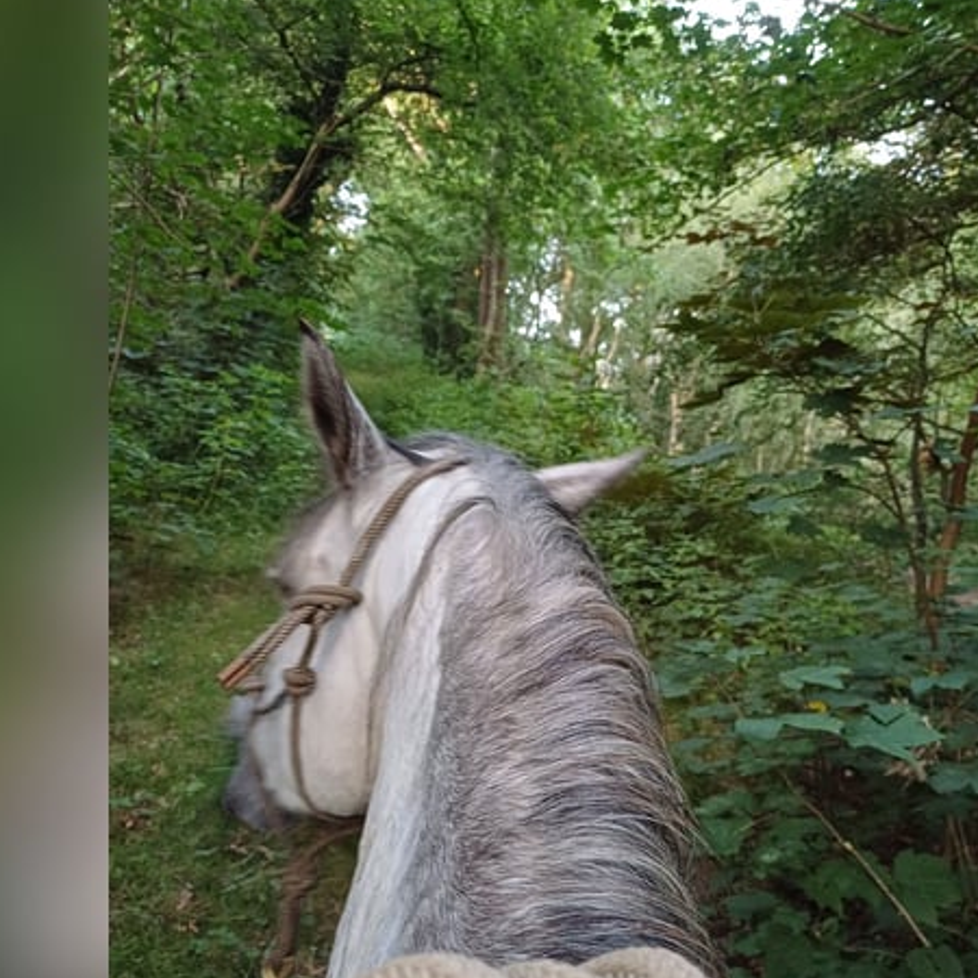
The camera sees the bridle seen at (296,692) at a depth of 117cm.
